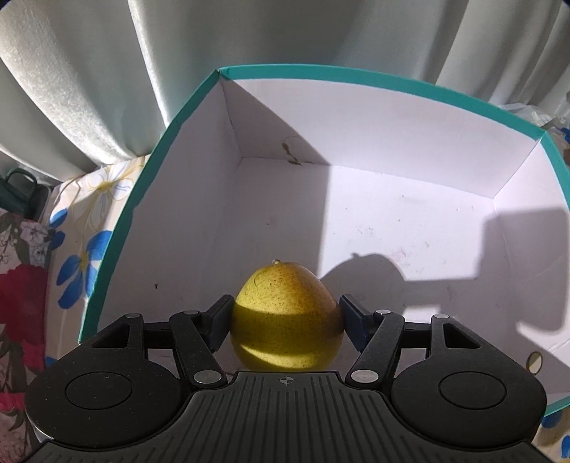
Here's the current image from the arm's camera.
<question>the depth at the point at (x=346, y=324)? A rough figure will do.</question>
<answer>I'd estimate 121 mm.</answer>
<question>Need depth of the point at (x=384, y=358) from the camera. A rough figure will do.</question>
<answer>68 mm from the camera.</answer>
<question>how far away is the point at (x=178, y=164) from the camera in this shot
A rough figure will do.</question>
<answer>160 mm.</answer>
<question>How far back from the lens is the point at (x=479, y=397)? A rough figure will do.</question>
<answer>The depth is 44 mm.</answer>
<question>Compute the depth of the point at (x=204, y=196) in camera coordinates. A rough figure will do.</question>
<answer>Estimated at 201 mm.</answer>
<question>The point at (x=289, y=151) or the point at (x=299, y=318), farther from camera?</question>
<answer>The point at (x=289, y=151) lies farther out.</answer>
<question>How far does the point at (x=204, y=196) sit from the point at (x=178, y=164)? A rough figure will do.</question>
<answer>About 45 mm.</answer>
